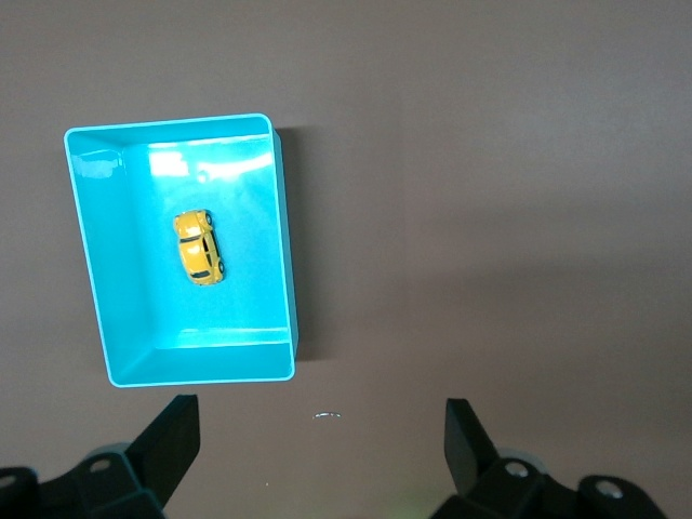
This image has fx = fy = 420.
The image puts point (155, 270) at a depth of 0.608 m.
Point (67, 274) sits 0.611 m from the camera.
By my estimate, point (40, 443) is 0.665 m from the camera.
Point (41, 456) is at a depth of 0.669 m.
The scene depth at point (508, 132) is 0.559 m.
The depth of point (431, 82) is 0.550 m.
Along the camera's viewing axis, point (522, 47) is 0.539 m out.
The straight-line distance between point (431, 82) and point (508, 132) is 0.122 m.
